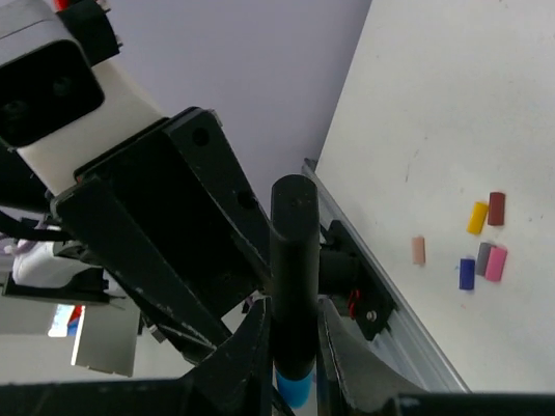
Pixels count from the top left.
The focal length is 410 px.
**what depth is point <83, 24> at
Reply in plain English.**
Seen from the camera, point <83, 24> lies at a depth of 15.0 centimeters.

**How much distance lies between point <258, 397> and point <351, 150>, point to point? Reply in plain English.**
Between point <258, 397> and point <351, 150>, the distance is 60.4 centimeters.

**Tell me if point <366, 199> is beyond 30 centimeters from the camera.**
Yes

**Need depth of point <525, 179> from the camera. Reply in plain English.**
Point <525, 179> is at a depth of 34.0 centimeters.

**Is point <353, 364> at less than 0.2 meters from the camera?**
Yes

